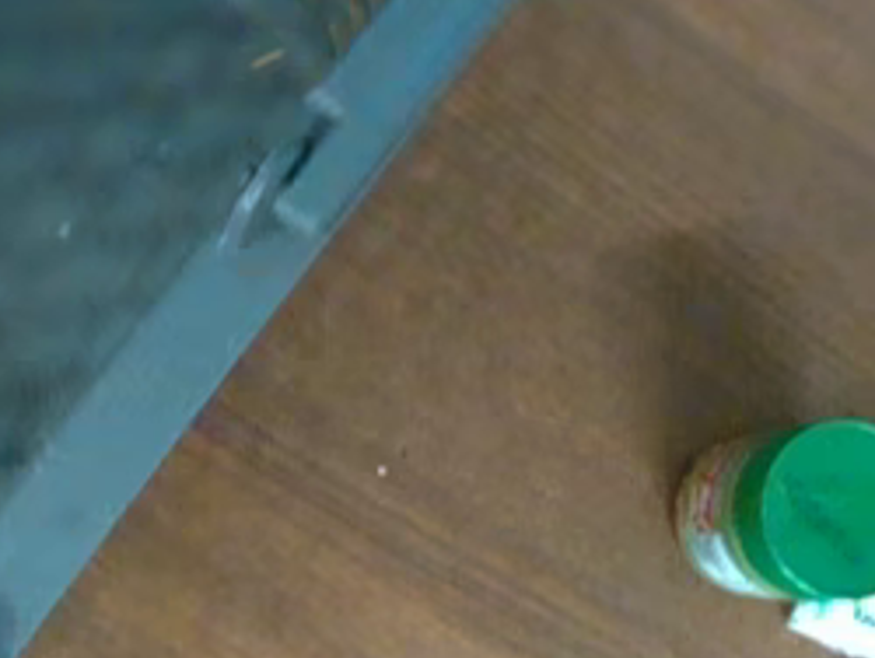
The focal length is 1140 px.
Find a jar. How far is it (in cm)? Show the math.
Pixel: (799, 516)
Edge pixels: (803, 428), (803, 600)
Apparent size = 600 - 428 = 172 px
Physical size ~ 6.1 cm
Depth = focal length * physical size / apparent size = 1140 * 6.1 / 172 = 40.4 cm
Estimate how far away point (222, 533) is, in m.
0.453
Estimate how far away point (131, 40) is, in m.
0.430
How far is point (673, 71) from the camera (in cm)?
49.6
